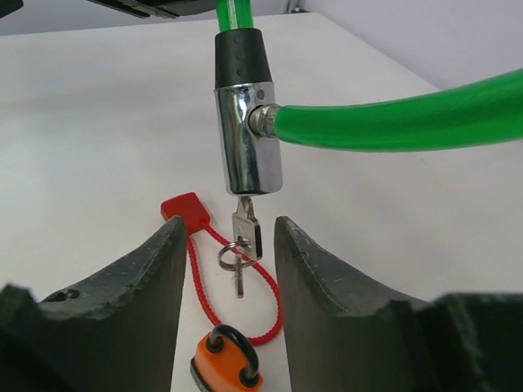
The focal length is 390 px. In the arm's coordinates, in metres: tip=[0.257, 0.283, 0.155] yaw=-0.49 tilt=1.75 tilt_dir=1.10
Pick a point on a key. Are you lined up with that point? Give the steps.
Key: at (247, 230)
Where the gripper would land if lowered straight down: (228, 223)
Error right in the picture ~ 0.007 m
Error up in the picture ~ -0.005 m
Picture right, in the arm's axes = (cos(yaw), sin(yaw)) = (cos(-0.49), sin(-0.49)) = (0.882, -0.471)
Picture up, in the arm's axes = (-sin(yaw), cos(yaw)) = (0.471, 0.882)
Move = error right * picture right + error up * picture up = 0.007 * (0.882, -0.471) + (-0.005) * (0.471, 0.882) = (0.004, -0.008) m
Target = tip + move = (0.257, 0.283) + (0.004, -0.008) = (0.261, 0.275) m
Length of the move = sqrt(0.004**2 + (-0.008)**2) = 0.009 m
Lined up (within 0.02 m)? 0.009 < 0.02, so yes
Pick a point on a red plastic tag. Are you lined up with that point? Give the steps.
Red plastic tag: at (194, 212)
Where the gripper would land if lowered straight down: (228, 223)
Error right in the picture ~ -0.015 m
Error up in the picture ~ 0.129 m
Picture right, in the arm's axes = (cos(yaw), sin(yaw)) = (cos(-0.49), sin(-0.49)) = (0.882, -0.471)
Picture up, in the arm's axes = (-sin(yaw), cos(yaw)) = (0.471, 0.882)
Move = error right * picture right + error up * picture up = -0.015 * (0.882, -0.471) + 0.129 * (0.471, 0.882) = (0.048, 0.121) m
Target = tip + move = (0.257, 0.283) + (0.048, 0.121) = (0.305, 0.404) m
Length of the move = sqrt(0.048**2 + 0.121**2) = 0.130 m
Lined up (within 0.02 m)? 0.130 >= 0.02, so no
